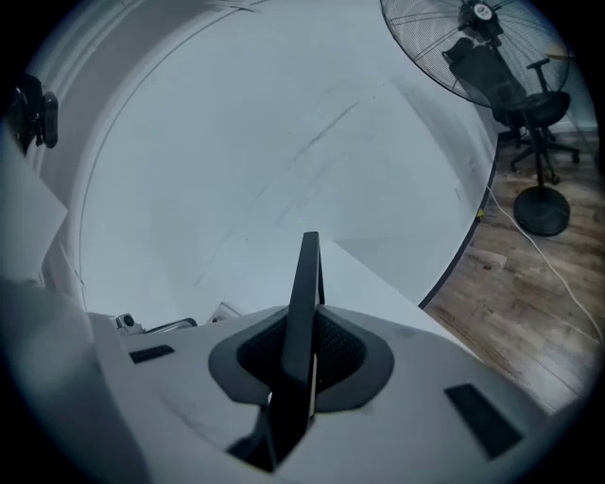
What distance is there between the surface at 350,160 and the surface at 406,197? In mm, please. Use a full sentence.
The straight-line distance between the surface at 350,160 and the surface at 406,197 is 304mm.
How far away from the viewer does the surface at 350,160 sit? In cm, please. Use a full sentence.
Along the camera's viewing axis, the surface at 350,160 is 48.5cm out.
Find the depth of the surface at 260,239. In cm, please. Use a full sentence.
Seen from the camera, the surface at 260,239 lies at a depth of 51.0cm.
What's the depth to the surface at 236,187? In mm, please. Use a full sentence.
From the viewpoint of this photo, the surface at 236,187 is 466mm away.
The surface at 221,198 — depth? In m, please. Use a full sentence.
Along the camera's viewing axis, the surface at 221,198 is 0.467m out.
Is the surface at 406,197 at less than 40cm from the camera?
No
